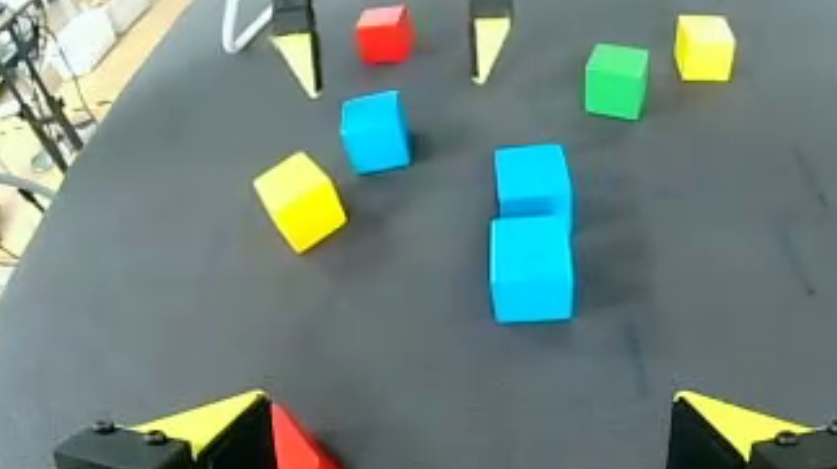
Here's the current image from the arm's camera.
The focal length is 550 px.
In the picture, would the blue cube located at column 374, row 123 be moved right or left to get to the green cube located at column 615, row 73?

right

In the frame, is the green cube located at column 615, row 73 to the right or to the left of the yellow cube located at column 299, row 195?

right

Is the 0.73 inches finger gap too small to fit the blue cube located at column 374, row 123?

yes

